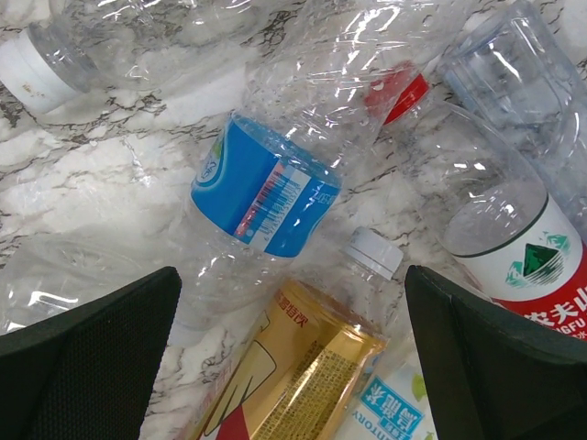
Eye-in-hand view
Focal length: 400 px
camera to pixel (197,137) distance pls 22.4 cm
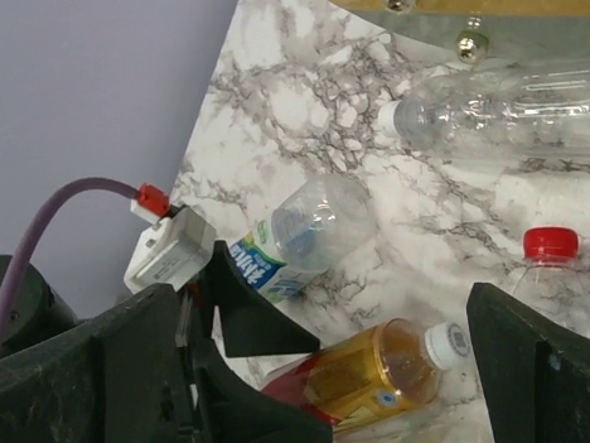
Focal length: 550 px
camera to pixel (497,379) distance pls 11.9 cm
